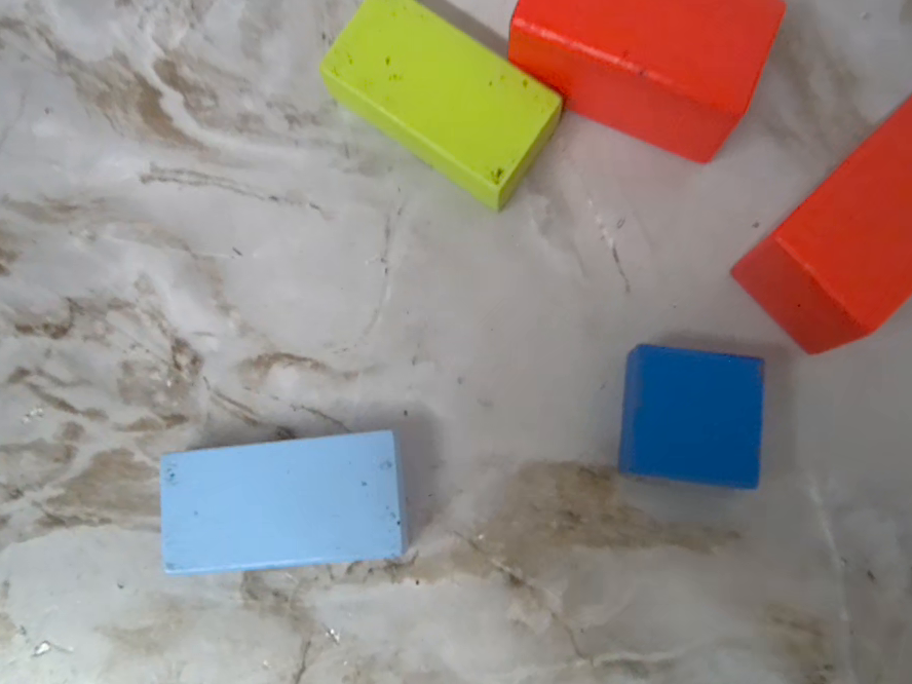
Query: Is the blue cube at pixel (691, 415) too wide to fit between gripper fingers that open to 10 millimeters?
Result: yep
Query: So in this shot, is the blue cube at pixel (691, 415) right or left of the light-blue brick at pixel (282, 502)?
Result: right
